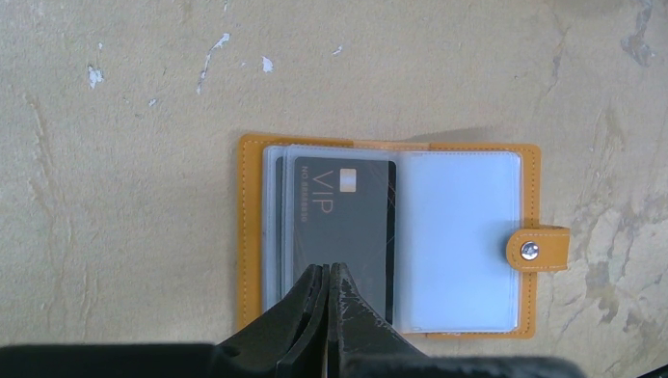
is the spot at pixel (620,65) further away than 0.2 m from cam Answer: Yes
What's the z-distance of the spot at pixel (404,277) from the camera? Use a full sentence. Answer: The range from the camera to the spot at pixel (404,277) is 0.208 m.
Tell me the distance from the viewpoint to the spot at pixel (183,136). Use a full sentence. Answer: The spot at pixel (183,136) sits 0.184 m from the camera.
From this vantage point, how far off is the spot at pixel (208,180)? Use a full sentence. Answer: Relative to the camera, the spot at pixel (208,180) sits at a depth of 0.188 m.
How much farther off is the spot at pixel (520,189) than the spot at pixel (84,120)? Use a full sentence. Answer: How much farther the spot at pixel (520,189) is than the spot at pixel (84,120) from the camera: 0.038 m.
